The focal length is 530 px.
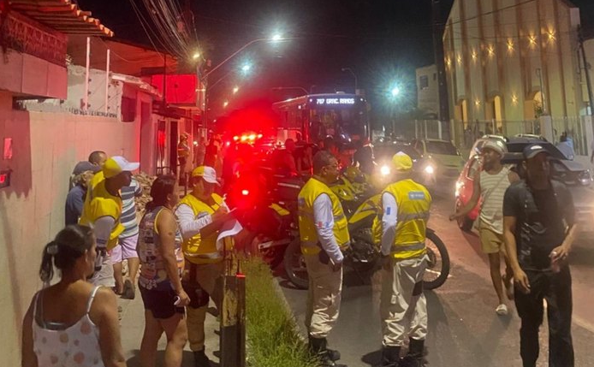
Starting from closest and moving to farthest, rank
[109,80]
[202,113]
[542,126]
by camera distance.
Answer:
[109,80] < [542,126] < [202,113]

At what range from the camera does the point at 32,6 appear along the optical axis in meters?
4.01

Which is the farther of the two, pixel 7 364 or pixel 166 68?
pixel 166 68

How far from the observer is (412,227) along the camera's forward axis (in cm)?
477

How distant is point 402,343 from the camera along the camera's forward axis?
4912 mm

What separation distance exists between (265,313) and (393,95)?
46.4 metres

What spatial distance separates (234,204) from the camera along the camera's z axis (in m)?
9.43

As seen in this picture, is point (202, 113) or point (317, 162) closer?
point (317, 162)

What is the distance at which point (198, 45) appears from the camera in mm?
25419

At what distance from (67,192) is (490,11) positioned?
31.8m

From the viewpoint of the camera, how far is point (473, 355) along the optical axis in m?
5.24

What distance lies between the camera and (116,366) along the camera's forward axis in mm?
2456

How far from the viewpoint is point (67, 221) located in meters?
5.42

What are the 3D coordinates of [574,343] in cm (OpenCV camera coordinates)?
(283, 163, 549)

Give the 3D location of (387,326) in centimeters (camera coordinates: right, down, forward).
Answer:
(80, 127, 473)

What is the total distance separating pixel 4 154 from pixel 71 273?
1.97m

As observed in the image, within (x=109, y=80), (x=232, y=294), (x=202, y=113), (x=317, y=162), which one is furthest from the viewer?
(x=202, y=113)

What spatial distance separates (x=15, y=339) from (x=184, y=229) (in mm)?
1615

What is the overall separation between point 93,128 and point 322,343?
16.5 ft

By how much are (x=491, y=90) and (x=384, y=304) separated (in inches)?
1226

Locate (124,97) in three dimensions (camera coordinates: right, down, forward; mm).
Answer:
(-5578, -2766, 16941)

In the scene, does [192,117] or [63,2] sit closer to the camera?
[63,2]

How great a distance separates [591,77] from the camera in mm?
21947
